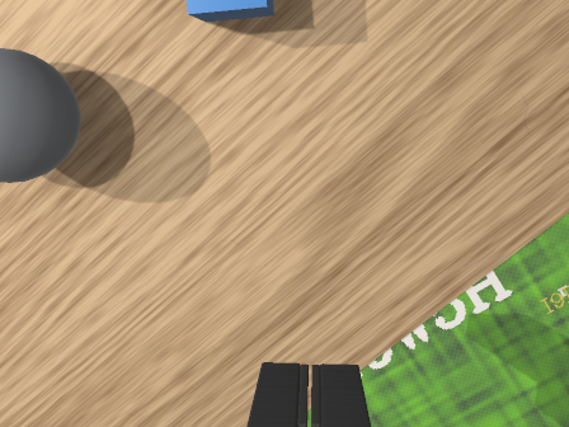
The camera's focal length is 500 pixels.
How far is the ball from me, looking through this camera? In millimeters, please.
Approximately 190 millimeters.
Which way, up or down in the wrist camera picture, should the jaws move so they point straight at the ball?
Up.
gripper pushed 66 millimeters where it points... still short of the spot at (418, 375)?
Yes.
With respect to the gripper, is the ball located on the left or on the right?
Left.
